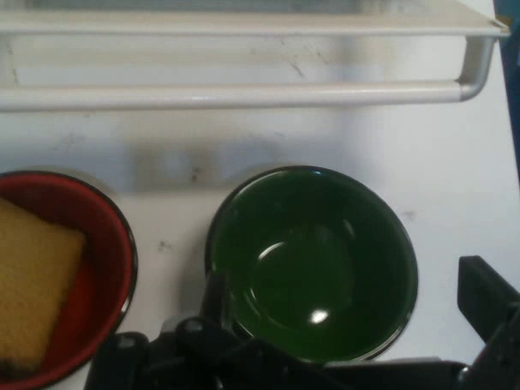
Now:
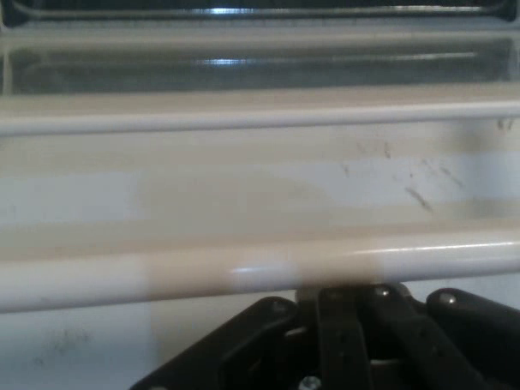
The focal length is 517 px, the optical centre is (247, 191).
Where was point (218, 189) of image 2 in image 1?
[169, 58]
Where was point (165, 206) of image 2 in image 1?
[134, 67]
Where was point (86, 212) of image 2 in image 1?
[81, 68]
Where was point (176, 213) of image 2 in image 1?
[141, 72]
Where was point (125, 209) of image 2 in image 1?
[107, 68]
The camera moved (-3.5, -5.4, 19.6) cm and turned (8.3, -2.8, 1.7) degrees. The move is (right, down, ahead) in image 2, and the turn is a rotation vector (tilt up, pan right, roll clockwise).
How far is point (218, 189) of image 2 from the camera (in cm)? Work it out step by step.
Same point in image 1: (169, 58)
Lens distortion: small
With the camera's turn undone = (169, 58) rotated by (-8.3, 2.8, -1.7) degrees = (194, 138)
Disparity in y = 138 − 189 = -51 px
Pixels from centre = 138 − 191 = -53 px
Depth = (focal length × move down − pixels from centre × move ahead) / disparity = (517 × (-5.4) − (-53) × 19.6) / (-51) = (-2791.8 − (-1038.8)) / (-51) = -1753 / (-51) = 34.4 cm
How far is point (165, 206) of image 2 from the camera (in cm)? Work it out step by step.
Same point in image 1: (134, 67)
Lens distortion: small
With the camera's turn undone = (134, 67) rotated by (-8.3, 2.8, -1.7) degrees = (160, 148)
Disparity in y = 148 − 206 = -58 px
Pixels from centre = 148 − 191 = -43 px
Depth = (focal length × move down − pixels from centre × move ahead) / disparity = (517 × (-5.4) − (-43) × 19.6) / (-58) = (-2791.8 − (-842.8)) / (-58) = -1949 / (-58) = 33.6 cm
